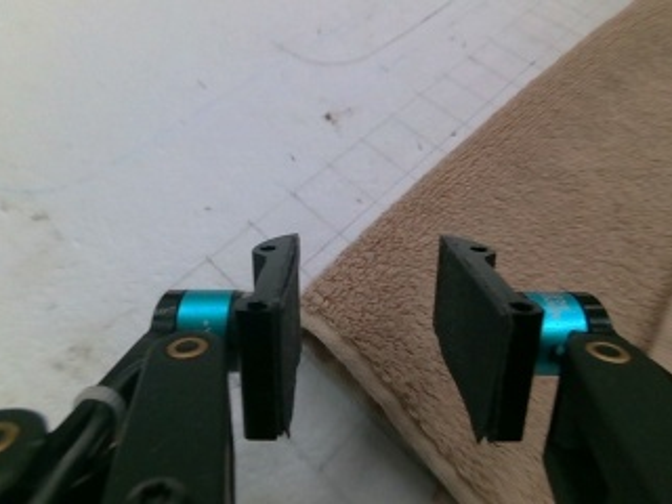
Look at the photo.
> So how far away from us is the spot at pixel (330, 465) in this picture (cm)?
Somewhere near 12.3 cm.
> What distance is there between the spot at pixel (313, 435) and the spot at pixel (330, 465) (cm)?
About 0.9 cm.
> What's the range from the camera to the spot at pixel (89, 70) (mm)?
It's about 191 mm away.
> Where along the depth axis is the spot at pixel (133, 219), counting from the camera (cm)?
Depth: 15.6 cm.
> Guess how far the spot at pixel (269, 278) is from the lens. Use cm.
The depth is 8.1 cm.
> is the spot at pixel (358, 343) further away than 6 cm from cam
Yes.
